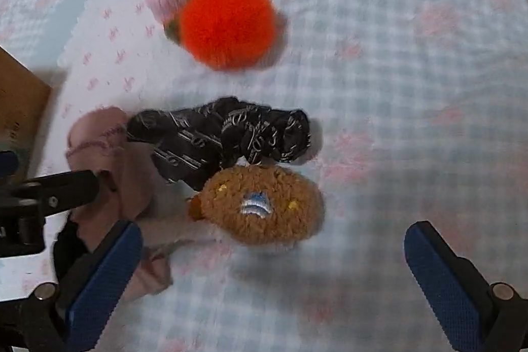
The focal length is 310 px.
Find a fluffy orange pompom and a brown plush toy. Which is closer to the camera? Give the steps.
Fluffy orange pompom: at (226, 28), depth ≈ 20.7 cm
Brown plush toy: at (258, 204), depth ≈ 17.0 cm
Compare the depths: 17.0 < 20.7
Closer: brown plush toy
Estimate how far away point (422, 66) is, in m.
0.223
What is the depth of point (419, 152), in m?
0.198
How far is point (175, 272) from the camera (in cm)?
19.5
